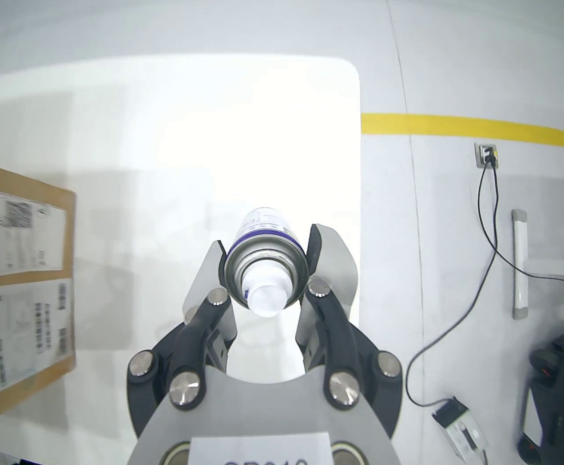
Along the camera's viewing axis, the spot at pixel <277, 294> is 8.4 cm out.
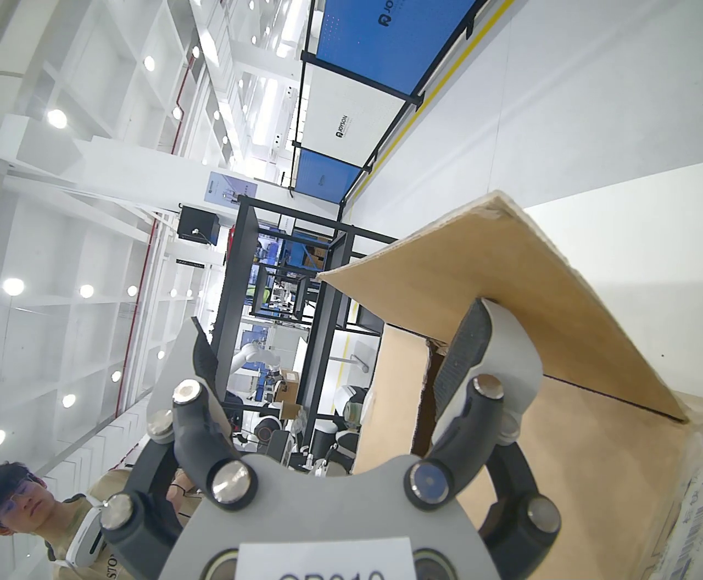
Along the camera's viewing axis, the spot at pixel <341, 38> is 208.3 cm out.
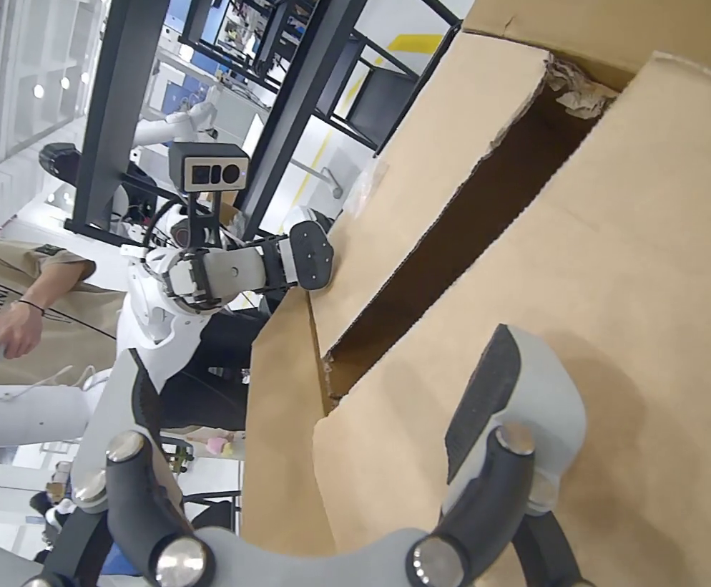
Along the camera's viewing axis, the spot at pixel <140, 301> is 39.8 cm out.
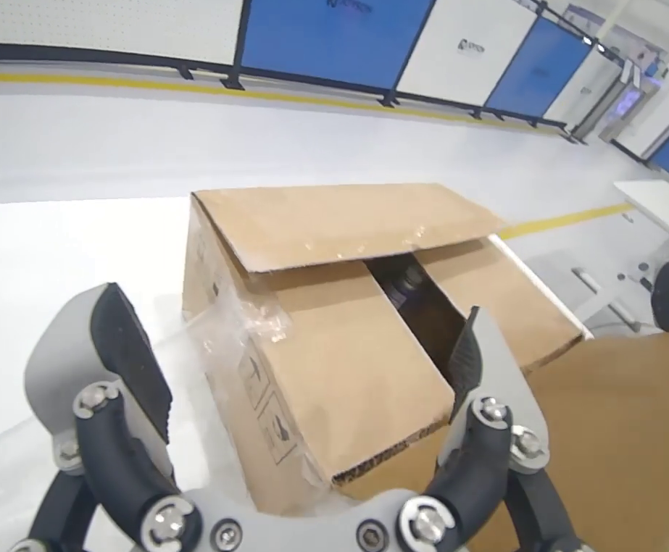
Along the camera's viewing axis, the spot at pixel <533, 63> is 394.6 cm out.
